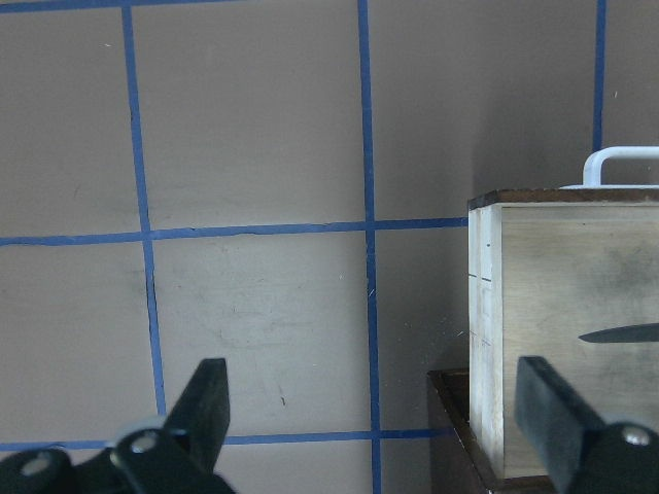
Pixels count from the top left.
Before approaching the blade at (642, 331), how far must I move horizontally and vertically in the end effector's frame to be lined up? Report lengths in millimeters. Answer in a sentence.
The alignment correction needed for the blade at (642, 331) in gripper coordinates is 239 millimeters to the right and 83 millimeters down.
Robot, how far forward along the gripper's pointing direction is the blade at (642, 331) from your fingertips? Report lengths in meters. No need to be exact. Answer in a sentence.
Depth-wise, along the approach, the blade at (642, 331) lies in front of the fingers by 0.24 meters.
